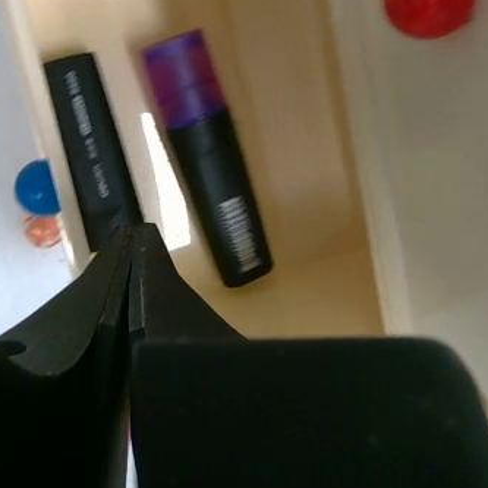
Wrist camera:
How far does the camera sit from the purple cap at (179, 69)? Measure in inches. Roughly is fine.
About 9in.
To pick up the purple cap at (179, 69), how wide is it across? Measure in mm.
About 24mm.
